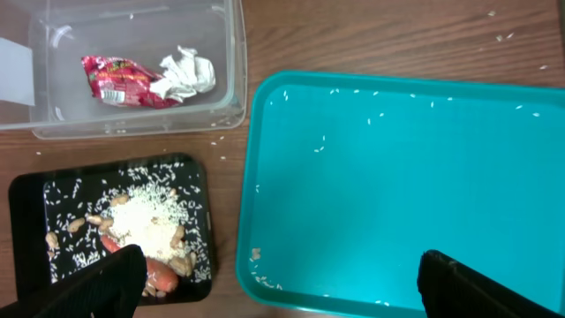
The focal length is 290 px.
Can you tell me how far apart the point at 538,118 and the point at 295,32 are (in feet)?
1.063

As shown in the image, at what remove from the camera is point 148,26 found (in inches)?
15.97

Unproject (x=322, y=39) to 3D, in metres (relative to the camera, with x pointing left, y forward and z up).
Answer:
(-0.053, 0.384, 0.162)

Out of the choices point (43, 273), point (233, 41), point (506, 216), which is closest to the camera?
point (233, 41)

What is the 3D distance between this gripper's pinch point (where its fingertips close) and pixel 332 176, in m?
0.286

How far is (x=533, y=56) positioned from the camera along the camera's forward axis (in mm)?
355

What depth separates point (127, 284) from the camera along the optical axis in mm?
85

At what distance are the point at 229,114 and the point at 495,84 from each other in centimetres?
33.1

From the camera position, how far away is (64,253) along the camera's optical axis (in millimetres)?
411

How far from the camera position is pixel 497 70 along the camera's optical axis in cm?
35.9

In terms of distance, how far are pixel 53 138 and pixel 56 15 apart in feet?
0.573

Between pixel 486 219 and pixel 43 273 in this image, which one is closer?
pixel 486 219

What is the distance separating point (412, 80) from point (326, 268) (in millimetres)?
263

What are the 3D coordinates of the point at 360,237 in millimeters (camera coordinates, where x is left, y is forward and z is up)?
(-99, 369, -100)

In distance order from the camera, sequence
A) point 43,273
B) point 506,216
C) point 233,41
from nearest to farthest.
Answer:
point 233,41 < point 506,216 < point 43,273

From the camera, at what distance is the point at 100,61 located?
0.369 m

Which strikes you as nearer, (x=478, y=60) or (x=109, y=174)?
(x=478, y=60)

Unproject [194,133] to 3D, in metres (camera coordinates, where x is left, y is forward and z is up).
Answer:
(0.123, 0.398, 0.036)

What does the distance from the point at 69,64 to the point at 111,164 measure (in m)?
0.177

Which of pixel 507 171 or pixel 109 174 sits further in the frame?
pixel 109 174

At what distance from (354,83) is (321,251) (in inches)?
8.70

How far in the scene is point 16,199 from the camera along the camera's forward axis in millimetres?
382

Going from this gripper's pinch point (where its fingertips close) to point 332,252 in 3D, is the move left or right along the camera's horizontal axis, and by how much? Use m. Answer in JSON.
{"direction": "right", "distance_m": 0.064}

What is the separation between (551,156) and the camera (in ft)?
1.135

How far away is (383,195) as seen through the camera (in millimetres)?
367

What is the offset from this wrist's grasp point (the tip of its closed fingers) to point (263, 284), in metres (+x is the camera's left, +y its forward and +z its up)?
(0.026, 0.286, -0.133)

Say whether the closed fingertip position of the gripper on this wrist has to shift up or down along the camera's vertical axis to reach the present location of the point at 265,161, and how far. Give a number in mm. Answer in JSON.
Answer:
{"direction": "up", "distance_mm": 32}
